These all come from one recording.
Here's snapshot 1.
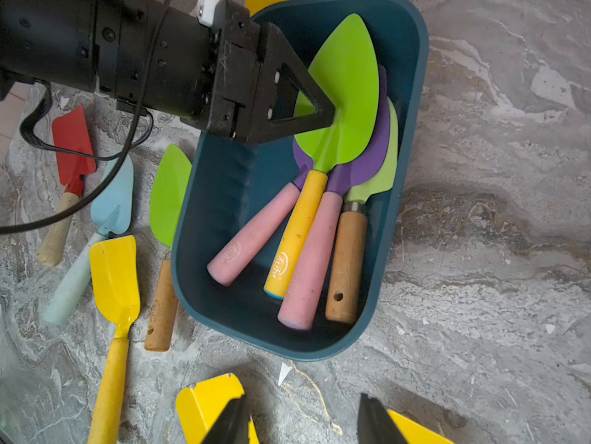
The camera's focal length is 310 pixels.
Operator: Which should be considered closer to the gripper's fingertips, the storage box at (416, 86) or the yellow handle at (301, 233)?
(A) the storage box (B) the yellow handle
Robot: B
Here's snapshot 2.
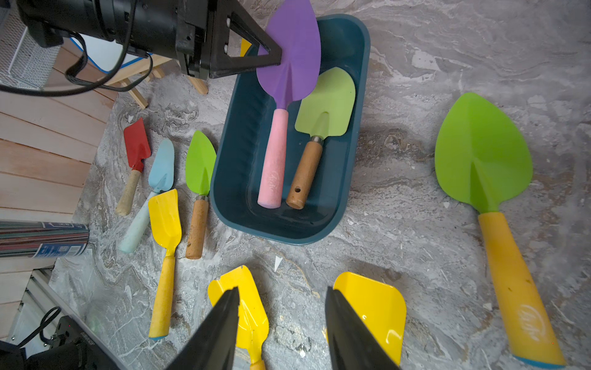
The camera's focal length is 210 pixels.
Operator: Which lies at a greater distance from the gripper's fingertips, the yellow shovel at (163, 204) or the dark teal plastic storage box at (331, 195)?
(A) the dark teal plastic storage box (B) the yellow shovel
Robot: B
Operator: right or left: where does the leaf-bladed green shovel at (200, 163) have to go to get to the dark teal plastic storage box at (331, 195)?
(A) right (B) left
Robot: A
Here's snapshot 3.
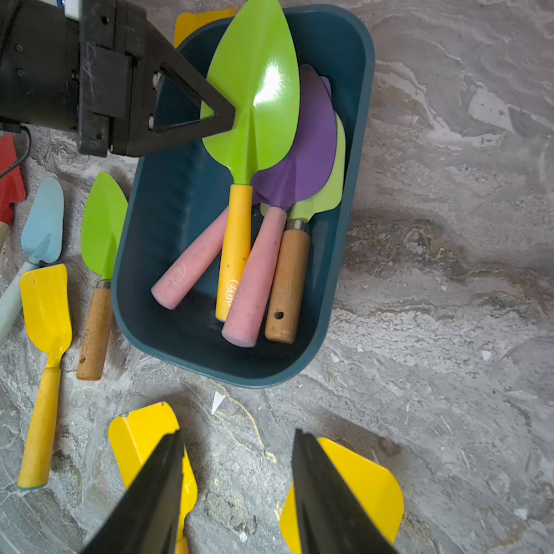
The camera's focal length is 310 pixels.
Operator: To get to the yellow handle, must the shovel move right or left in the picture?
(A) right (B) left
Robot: A
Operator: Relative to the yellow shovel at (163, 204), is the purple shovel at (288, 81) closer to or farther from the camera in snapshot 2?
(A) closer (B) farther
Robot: A
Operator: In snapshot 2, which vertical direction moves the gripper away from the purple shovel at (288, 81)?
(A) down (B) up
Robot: A
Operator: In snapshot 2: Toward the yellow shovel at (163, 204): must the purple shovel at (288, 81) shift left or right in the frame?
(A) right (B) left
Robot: B
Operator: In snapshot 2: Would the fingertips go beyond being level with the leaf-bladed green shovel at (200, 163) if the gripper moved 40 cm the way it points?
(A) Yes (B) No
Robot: A
